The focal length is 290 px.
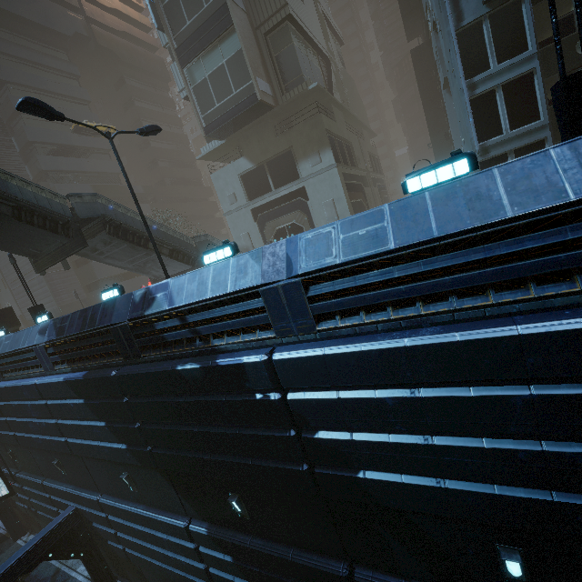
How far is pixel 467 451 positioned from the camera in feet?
15.8

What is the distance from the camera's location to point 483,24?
43.6 feet

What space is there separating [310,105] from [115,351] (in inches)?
870

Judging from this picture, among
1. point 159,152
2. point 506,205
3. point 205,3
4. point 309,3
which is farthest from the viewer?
point 159,152

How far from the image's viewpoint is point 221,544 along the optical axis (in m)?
9.39

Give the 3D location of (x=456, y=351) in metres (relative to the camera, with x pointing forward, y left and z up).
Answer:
(4.43, -2.51, -0.92)

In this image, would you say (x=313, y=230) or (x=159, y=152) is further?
(x=159, y=152)

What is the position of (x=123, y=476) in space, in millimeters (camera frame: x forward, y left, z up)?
(11203, 6459, -7159)

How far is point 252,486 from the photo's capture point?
8070 millimetres

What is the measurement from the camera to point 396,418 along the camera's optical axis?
5.22 metres

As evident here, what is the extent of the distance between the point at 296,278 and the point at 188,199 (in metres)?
48.4

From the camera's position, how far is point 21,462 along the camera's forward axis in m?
17.3

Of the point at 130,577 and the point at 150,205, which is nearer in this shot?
the point at 130,577

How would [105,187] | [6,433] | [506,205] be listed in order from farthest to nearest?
[105,187], [6,433], [506,205]

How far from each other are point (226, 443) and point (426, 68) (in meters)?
35.0

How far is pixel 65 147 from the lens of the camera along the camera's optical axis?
33281mm

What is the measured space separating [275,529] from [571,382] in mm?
8127

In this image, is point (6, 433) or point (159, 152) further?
point (159, 152)

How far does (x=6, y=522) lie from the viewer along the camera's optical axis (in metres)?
20.8

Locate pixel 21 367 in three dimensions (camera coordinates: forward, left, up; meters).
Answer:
(13.97, 12.94, -3.69)

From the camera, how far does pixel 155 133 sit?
1220 centimetres

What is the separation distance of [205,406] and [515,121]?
18147 millimetres

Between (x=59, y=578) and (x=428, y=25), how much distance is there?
4543 centimetres
